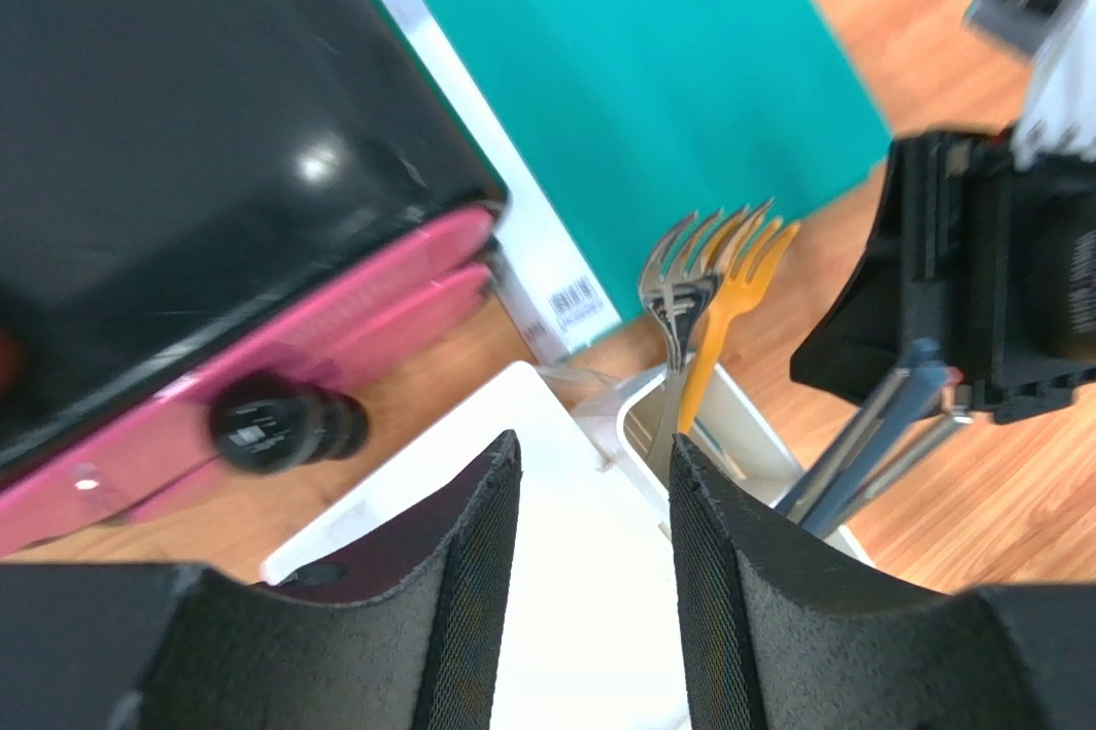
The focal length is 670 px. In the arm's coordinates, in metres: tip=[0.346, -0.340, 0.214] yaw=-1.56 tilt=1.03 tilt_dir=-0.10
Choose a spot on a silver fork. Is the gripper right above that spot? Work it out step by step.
Silver fork: at (682, 270)
Where the gripper would land: (544, 454)
Gap right in the image ≈ 0.031 m
Gap up in the image ≈ 0.053 m
Image right, in the arm's axes = (cos(yaw), sin(yaw)) = (cos(-1.56), sin(-1.56)) = (0.011, -1.000)
Image up, in the arm's axes = (-sin(yaw), cos(yaw)) = (1.000, 0.011)
Move = gap right · image right + gap up · image up = 0.031 · (0.011, -1.000) + 0.053 · (1.000, 0.011) = (0.053, -0.030) m
Goal = tip + move = (0.346, -0.340) + (0.053, -0.030) = (0.399, -0.370) m
Distance to move = √(0.053² + (-0.030)²) = 0.061 m
Lined up (within 0.02 m)? 0.061 ≥ 0.02, so no
